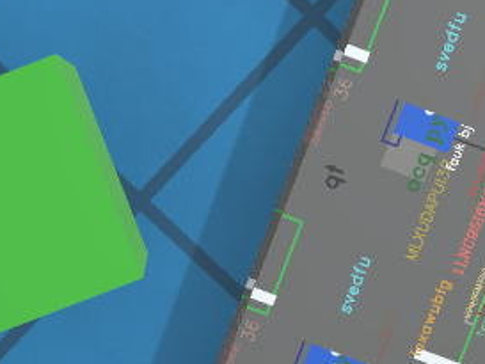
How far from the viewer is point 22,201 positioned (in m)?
0.145

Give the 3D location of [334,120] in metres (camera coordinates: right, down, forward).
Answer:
(0.018, -0.012, 0.166)

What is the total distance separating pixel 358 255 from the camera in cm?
16.8

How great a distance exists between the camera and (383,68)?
16.6 cm

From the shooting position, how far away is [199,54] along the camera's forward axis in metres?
0.175

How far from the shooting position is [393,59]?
0.166 metres

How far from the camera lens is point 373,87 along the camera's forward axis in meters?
0.166

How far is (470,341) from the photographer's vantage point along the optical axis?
0.171 metres

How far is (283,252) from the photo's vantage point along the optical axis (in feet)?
0.547

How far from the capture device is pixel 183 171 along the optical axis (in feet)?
0.578

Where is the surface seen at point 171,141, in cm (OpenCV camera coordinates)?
(-1.5, -0.9, 17.5)
